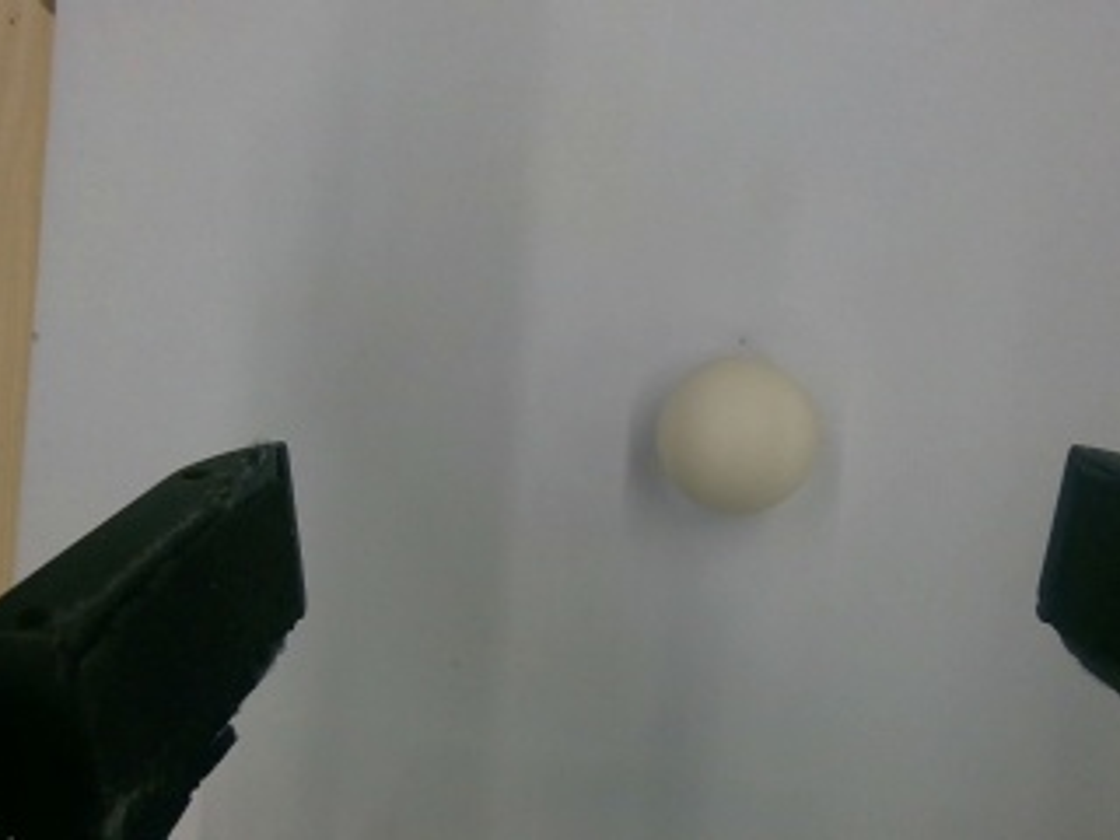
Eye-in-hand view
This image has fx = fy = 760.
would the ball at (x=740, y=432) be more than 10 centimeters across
nope

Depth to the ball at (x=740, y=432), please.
17.8 centimeters

